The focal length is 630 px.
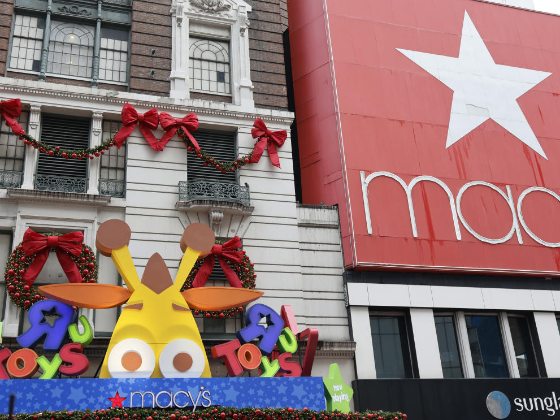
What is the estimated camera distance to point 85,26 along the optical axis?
26.2 metres

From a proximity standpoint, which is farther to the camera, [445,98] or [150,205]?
[445,98]

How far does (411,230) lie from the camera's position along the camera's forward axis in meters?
25.5

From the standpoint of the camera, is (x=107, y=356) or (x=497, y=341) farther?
(x=497, y=341)

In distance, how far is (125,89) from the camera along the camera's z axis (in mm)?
25425

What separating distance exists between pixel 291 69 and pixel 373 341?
13.5 m

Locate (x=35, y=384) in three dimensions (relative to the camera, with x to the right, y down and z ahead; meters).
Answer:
(-5.99, 4.28, 15.60)

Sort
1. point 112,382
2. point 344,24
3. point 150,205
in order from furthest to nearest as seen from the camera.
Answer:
point 344,24, point 150,205, point 112,382

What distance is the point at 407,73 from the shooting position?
28.6 m

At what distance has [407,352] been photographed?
24385mm

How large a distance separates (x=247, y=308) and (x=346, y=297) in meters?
4.10

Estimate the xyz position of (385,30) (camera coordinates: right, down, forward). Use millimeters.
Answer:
(4947, -8413, 29186)

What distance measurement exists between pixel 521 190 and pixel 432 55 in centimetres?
759

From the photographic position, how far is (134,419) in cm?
1525

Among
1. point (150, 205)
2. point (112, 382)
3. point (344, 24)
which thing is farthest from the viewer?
point (344, 24)

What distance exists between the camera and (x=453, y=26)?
30738mm

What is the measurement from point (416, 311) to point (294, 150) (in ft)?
31.7

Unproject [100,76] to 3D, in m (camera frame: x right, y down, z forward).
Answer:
(-7.20, -5.35, 25.32)

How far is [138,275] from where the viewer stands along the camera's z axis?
2081 cm

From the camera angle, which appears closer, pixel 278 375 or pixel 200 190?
pixel 278 375

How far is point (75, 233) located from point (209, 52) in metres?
10.8

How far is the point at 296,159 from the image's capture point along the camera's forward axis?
29.4 meters

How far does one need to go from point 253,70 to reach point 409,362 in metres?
13.7
